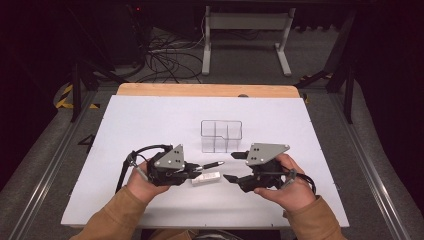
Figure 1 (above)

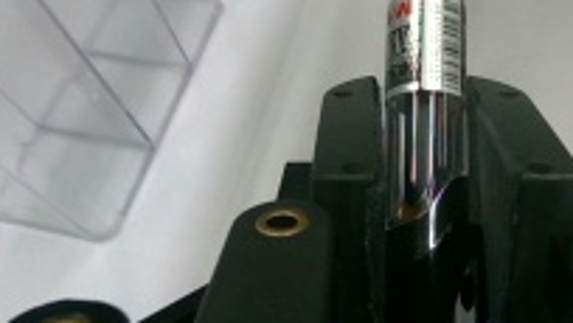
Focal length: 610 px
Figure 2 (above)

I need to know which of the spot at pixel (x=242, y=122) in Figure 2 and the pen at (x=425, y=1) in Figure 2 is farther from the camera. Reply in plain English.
Farther: the spot at pixel (x=242, y=122) in Figure 2
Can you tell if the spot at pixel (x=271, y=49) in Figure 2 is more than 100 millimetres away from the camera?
Yes.
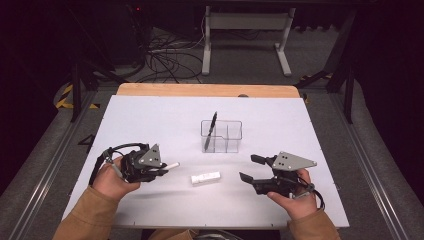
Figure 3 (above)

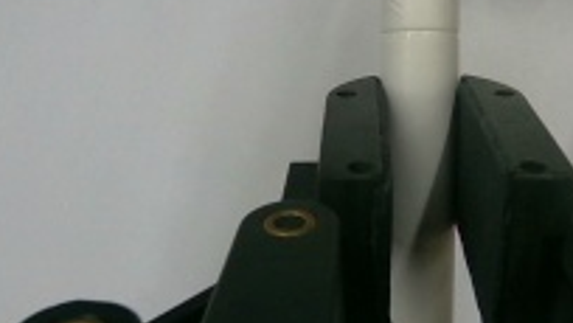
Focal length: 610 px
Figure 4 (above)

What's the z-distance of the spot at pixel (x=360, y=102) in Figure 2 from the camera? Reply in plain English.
Estimated at 104 millimetres.
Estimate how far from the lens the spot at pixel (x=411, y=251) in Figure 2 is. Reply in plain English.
88 millimetres.
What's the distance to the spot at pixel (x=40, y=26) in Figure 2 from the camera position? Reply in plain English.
192 millimetres from the camera.
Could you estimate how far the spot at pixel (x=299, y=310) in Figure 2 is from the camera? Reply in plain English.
The depth is 63 millimetres.
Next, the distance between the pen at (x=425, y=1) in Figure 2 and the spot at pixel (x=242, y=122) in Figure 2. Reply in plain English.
Straight line: 156 millimetres.
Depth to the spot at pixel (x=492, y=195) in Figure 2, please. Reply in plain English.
I'd estimate 86 millimetres.
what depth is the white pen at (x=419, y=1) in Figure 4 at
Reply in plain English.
Depth: 86 millimetres.
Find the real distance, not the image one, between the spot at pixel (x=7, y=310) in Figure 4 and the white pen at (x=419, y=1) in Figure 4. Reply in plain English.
Estimated: 189 millimetres.
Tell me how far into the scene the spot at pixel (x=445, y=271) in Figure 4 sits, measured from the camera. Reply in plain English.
Its depth is about 94 millimetres.
